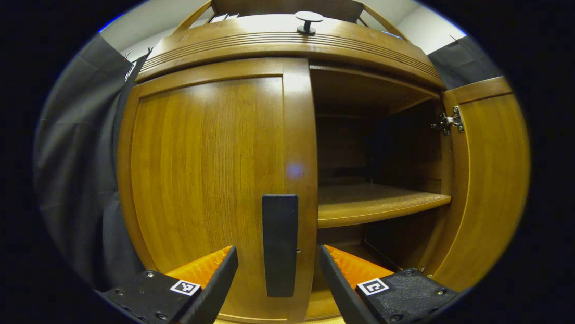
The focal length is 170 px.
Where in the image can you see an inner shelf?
(380, 201)

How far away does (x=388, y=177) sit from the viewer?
1.349 feet

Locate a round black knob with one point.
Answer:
[308,20]

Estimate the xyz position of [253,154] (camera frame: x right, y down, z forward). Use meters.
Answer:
(-0.035, -0.009, 0.166)

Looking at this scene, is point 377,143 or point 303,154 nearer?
point 303,154

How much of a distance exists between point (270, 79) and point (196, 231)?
8.49 inches

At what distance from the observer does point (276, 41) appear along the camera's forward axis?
162 millimetres

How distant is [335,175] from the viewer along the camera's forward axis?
502 millimetres

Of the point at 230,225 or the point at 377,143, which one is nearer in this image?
the point at 230,225

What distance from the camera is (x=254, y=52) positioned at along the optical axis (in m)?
0.16

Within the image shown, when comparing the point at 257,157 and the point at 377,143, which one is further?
the point at 377,143

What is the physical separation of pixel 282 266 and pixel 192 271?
0.278 ft

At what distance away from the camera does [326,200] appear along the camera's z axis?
0.936ft

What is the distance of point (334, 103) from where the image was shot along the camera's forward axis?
359mm

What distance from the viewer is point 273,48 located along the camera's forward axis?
0.16m

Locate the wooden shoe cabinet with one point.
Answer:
[281, 40]

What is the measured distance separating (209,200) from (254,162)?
69 millimetres

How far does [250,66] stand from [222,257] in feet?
0.74

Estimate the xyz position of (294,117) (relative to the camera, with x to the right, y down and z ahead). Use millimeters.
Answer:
(7, -52, 168)

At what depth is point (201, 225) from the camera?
16.0 cm
